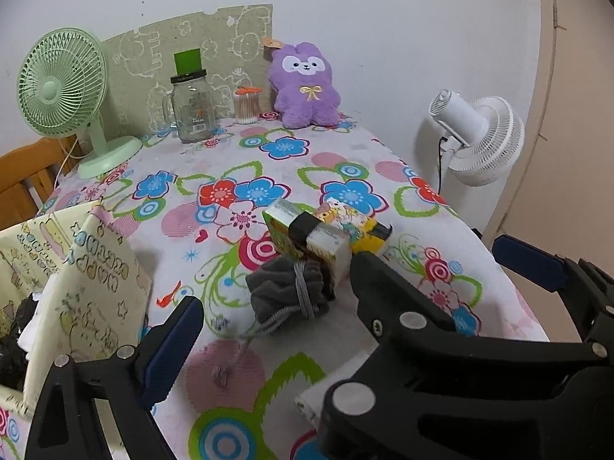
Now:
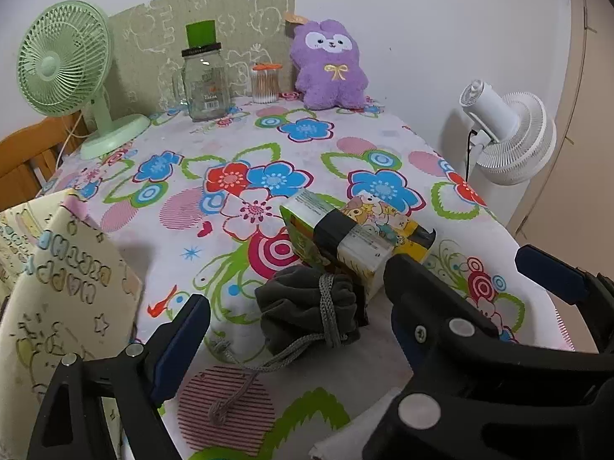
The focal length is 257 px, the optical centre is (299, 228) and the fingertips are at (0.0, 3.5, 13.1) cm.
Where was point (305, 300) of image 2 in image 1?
[283, 280]
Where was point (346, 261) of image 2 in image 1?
[314, 249]
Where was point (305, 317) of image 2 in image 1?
[284, 292]
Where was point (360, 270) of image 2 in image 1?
[324, 255]
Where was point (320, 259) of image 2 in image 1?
[295, 252]
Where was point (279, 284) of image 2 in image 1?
[263, 270]
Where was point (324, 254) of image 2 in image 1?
[298, 247]
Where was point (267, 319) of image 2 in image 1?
[254, 296]
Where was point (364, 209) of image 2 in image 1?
[331, 212]
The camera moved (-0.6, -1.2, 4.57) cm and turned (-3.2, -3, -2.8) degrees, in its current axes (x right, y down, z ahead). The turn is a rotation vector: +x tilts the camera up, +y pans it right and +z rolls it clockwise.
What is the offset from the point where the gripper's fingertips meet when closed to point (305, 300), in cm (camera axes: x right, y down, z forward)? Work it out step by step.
In image 1: (283, 280)
Lens distortion: small
With the camera's turn undone = (283, 280) rotated by (3.2, 3, 2.8) degrees = (294, 265)
Shift in y = 265 - 300 = -35 px
Pixels from centre = 265 - 228 = 37 px
Depth = (focal length · move down - pixels from centre · move ahead) / shift = (257 · (-1.2) - 37 · 4.57) / (-35) = (-308.4 - 169.09) / (-35) = -477.49 / (-35) = 13.6 cm
Right of the camera = (x - centre x) · depth / focal length = (305 - 299) · 13.6 / 257 = 0.3 cm
Down from the camera = (y - centre y) · depth / focal length = (300 - 228) · 13.6 / 257 = 3.8 cm
From the fingertips = (right, down, depth) - fingertips = (0.3, 3.8, 13.6) - (0.0, 3.5, 13.1) = (0.3, 0.3, 0.5) cm
Is that point where the fingertips would close? yes
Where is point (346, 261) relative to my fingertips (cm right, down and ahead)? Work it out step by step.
In image 1: (314, 249)
Lens distortion: small
With the camera's turn undone = (314, 249) rotated by (3.2, 3, 2.8) degrees = (327, 236)
Shift in y = 236 - 261 = -25 px
Pixels from centre = 236 - 228 = 8 px
Depth = (focal length · move down - pixels from centre · move ahead) / shift = (257 · (-1.2) - 8 · 4.57) / (-25) = (-308.4 - 36.56) / (-25) = -344.96 / (-25) = 13.8 cm
Right of the camera = (x - centre x) · depth / focal length = (346 - 299) · 13.8 / 257 = 2.5 cm
Down from the camera = (y - centre y) · depth / focal length = (261 - 228) · 13.8 / 257 = 1.8 cm
From the fingertips = (right, down, depth) - fingertips = (2.5, 1.8, 13.8) - (0.0, 3.5, 13.1) = (2.5, -1.7, 0.7) cm
Is that point where the fingertips would close? maybe
